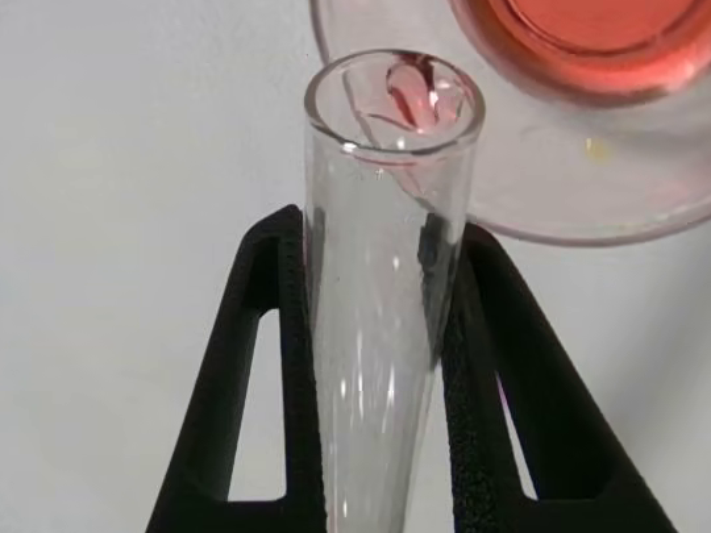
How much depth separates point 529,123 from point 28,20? Estimated 4.8 cm.
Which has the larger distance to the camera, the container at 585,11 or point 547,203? Point 547,203 is more distant.
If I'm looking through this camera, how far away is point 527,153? Somewhere near 20.8 cm.
